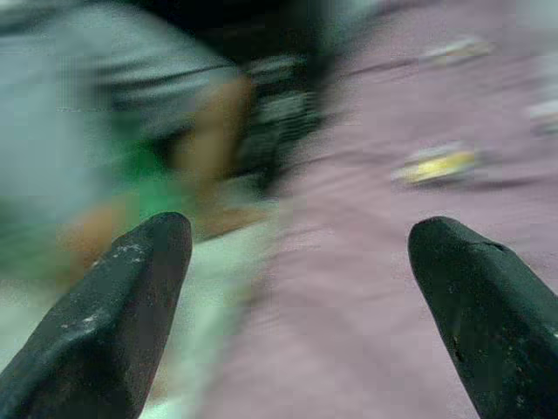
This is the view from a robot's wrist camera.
- point (433, 306) depth (from camera): 4 in.
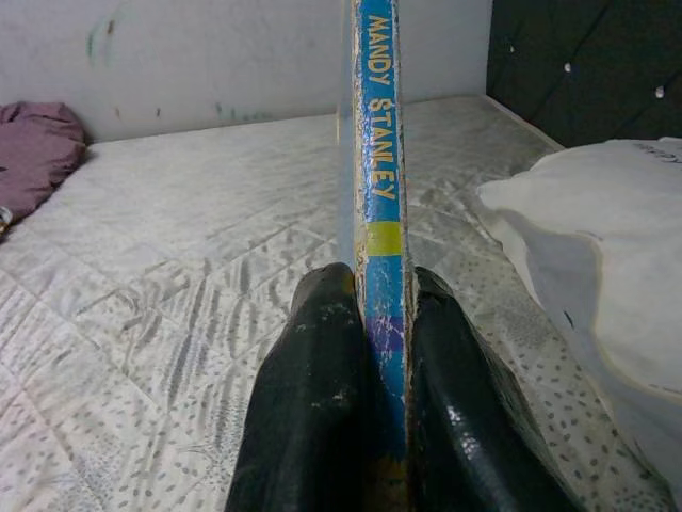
- point (98, 185) depth (from camera): 41 in.
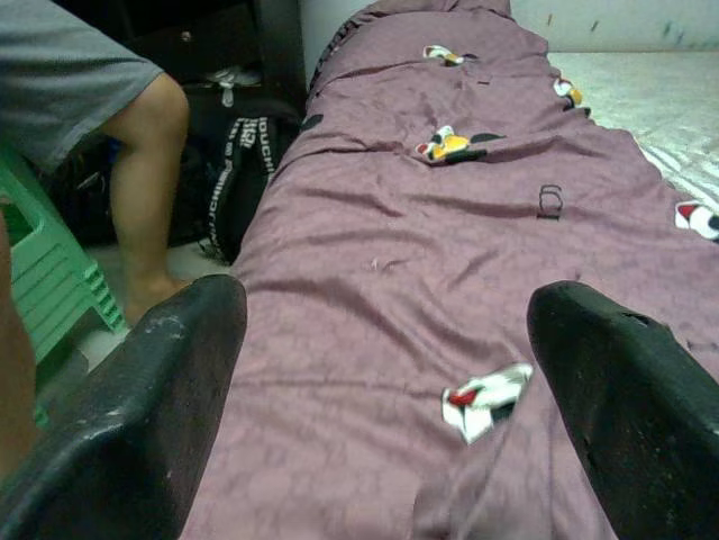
- point (649, 122) depth (from camera): 30 in.
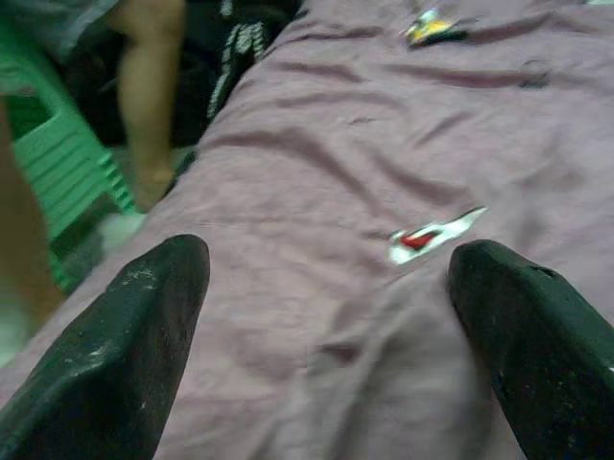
- point (430, 179) depth (from camera): 10 in.
